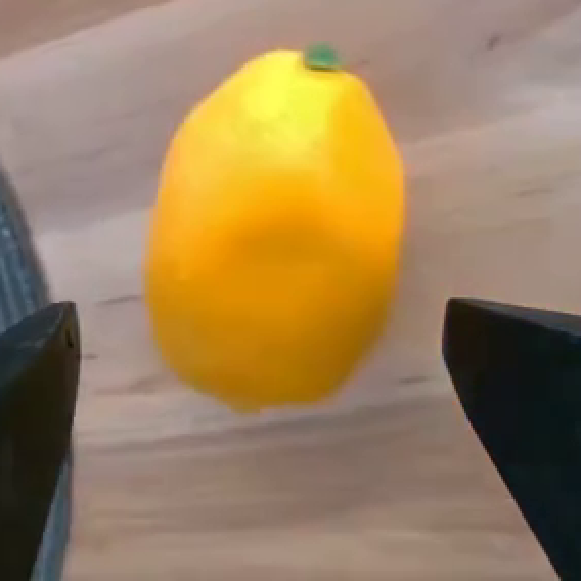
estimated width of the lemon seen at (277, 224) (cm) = 4.2
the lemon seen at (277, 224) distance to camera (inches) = 4.2
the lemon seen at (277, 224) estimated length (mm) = 63
